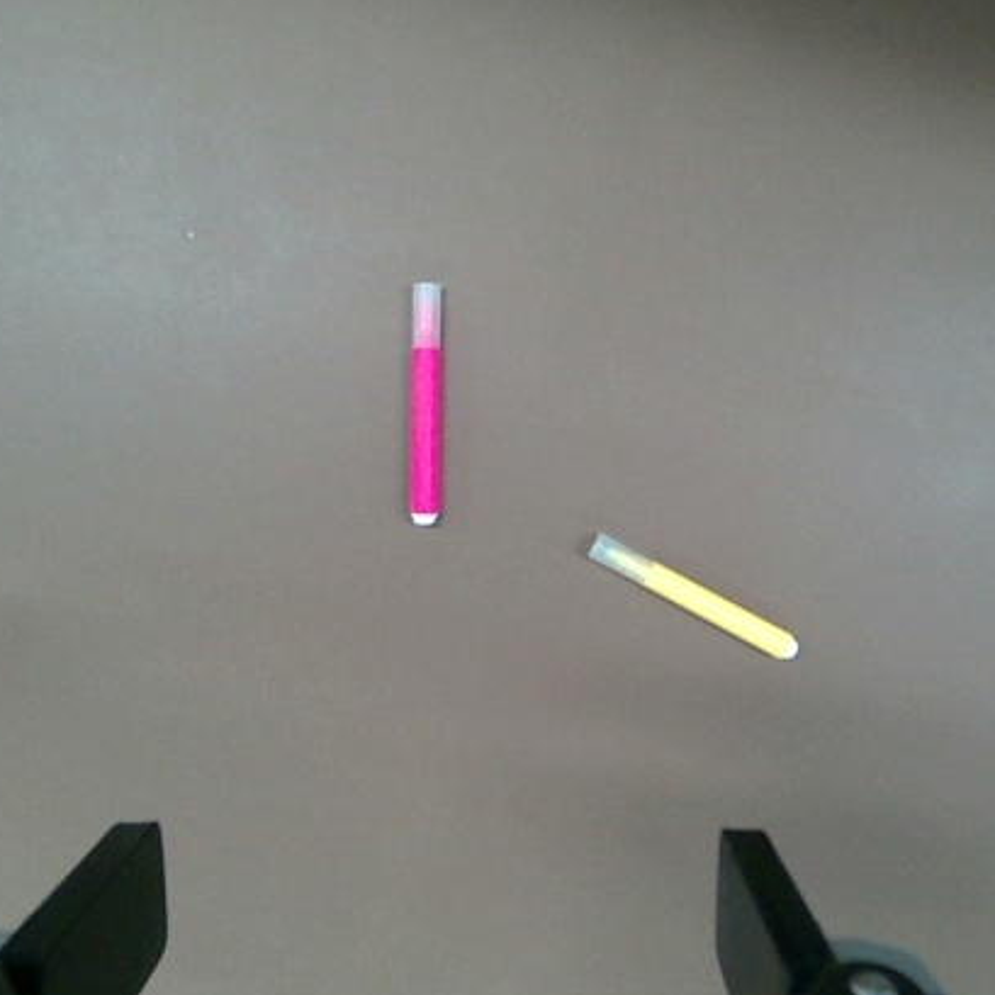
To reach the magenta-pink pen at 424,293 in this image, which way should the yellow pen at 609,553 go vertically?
up
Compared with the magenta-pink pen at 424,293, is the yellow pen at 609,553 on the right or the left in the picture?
right
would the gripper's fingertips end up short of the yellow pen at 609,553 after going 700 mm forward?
nope
